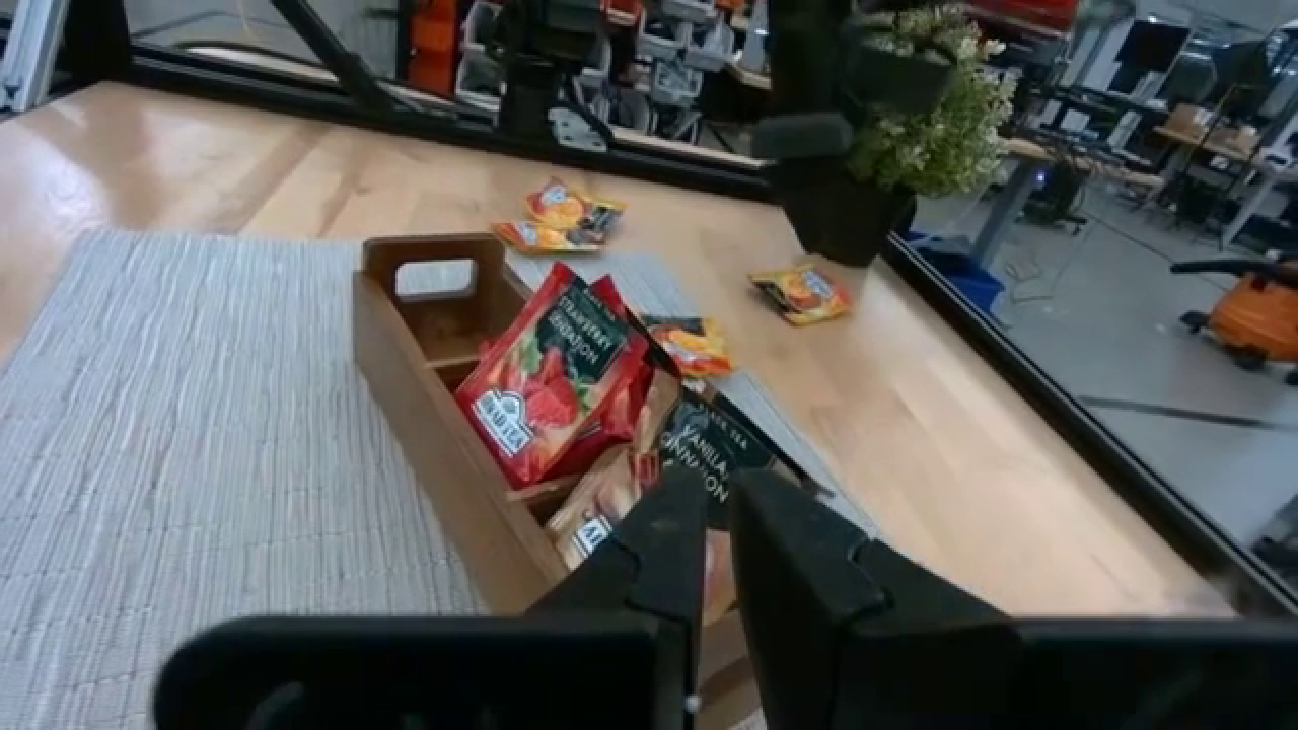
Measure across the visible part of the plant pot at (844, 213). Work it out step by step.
Real span ≈ 8.1 cm
Edge pixels: (813, 252), (848, 172)
Span in pixels = √((848 − 813)² + (252 − 172)²) = 87 px
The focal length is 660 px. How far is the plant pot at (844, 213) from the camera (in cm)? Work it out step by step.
Depth = focal length × real span / span in pixels = 660 × 8.1 / 87 = 61.4 cm
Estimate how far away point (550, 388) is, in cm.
24.1
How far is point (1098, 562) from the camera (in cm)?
34.2
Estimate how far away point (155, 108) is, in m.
0.532
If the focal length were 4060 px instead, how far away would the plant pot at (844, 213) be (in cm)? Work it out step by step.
Depth = focal length × real span / span in pixels = 4060 × 8.1 / 87 = 378.0 cm
